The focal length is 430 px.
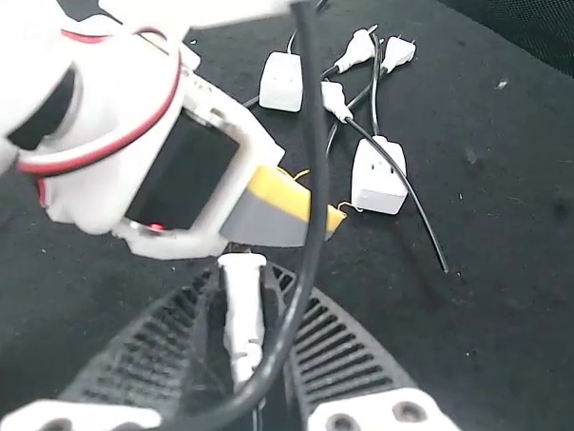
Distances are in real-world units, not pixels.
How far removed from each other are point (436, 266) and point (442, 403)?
7.4 cm

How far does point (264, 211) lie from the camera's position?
129mm

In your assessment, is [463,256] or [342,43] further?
[342,43]

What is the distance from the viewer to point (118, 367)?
8.4 centimetres

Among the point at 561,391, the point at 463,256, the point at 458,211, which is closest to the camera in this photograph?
the point at 561,391

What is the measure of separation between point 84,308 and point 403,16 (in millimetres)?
375

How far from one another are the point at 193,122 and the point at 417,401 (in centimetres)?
7.9

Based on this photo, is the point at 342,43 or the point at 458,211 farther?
the point at 342,43

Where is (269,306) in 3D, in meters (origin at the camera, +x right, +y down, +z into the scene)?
(-0.005, 0.025, 0.116)

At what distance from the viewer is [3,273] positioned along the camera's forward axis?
21.7 cm

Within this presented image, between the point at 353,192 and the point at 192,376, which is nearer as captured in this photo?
the point at 192,376

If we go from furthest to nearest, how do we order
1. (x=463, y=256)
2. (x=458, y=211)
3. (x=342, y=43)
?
(x=342, y=43), (x=458, y=211), (x=463, y=256)

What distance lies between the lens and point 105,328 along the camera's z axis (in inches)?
8.14

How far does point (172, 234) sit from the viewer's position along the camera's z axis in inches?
4.67

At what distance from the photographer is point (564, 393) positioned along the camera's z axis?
21.4cm

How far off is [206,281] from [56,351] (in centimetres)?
12.9

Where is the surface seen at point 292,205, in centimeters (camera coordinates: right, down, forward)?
(0.2, -0.3, 13.3)

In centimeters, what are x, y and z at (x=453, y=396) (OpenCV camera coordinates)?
(7.9, 8.5, 20.7)

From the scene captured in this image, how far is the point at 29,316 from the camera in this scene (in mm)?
206

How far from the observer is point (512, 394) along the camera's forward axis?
0.693ft

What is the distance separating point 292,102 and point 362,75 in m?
0.084

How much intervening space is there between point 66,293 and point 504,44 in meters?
0.415

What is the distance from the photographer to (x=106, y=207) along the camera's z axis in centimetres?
10.2
